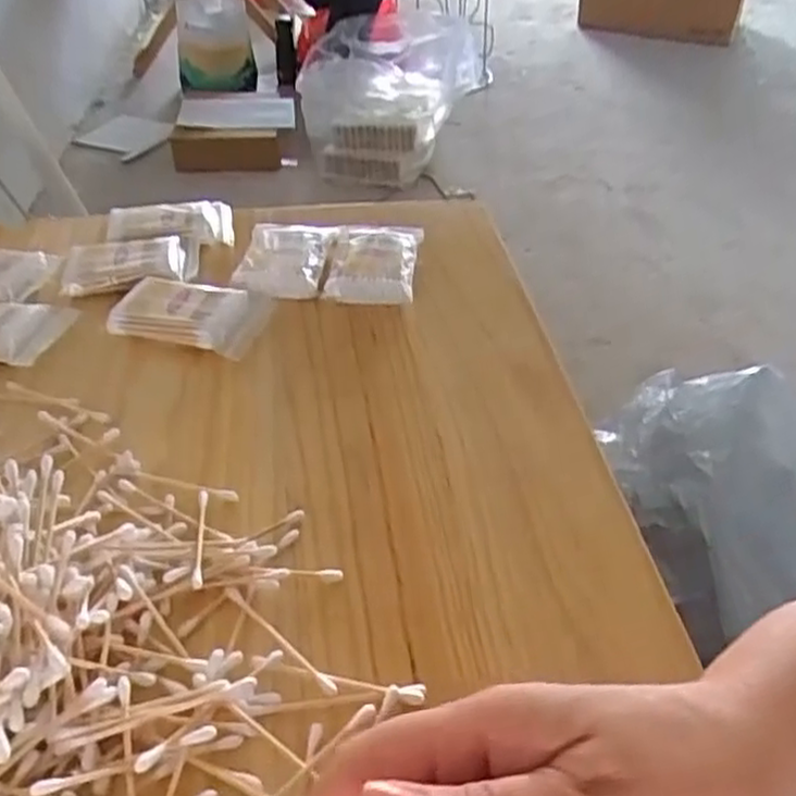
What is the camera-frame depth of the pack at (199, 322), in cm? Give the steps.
Edges: (117, 302), (261, 332)
Actual size across the view ≈ 9.6 cm
Size in pixels = sqrt((261 - 117)^2 + (332 - 302)^2) = 147 px
Focal length ≈ 800 px
Depth = focal length * actual size / size in pixels = 800 * 9.6 / 147 = 52.2 cm
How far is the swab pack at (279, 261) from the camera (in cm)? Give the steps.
Edges: (231, 283), (340, 229)
Actual size across the view ≈ 8.8 cm
Size in pixels = sqrt((340 - 231)^2 + (283 - 229)^2) = 122 px
Depth = focal length * actual size / size in pixels = 800 * 8.8 / 122 = 57.7 cm
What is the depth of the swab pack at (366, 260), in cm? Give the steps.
Edges: (322, 297), (421, 228)
Actual size across the view ≈ 8.7 cm
Size in pixels = sqrt((421 - 322)^2 + (297 - 228)^2) = 121 px
Depth = focal length * actual size / size in pixels = 800 * 8.7 / 121 = 57.5 cm
